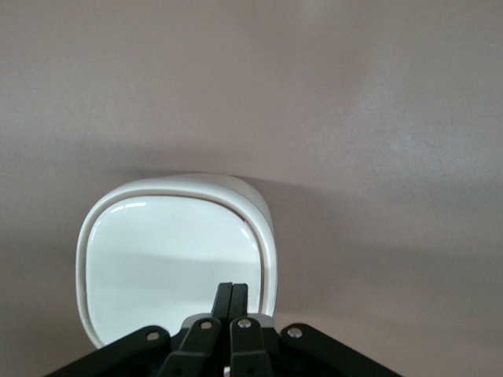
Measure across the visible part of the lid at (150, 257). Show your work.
True size ~ 13.1 cm
Edge pixels: (76, 270), (272, 238)
Apparent size = sqrt((272 - 76)**2 + (270 - 238)**2) = 199 px
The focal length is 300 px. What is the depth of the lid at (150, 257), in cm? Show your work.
Depth = focal length * true size / apparent size = 300 * 13.1 / 199 = 19.7 cm
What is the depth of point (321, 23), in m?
0.296
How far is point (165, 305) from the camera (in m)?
0.196
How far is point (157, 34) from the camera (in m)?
0.307
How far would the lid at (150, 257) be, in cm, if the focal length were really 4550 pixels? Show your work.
Depth = focal length * true size / apparent size = 4550 * 13.1 / 199 = 299.5 cm
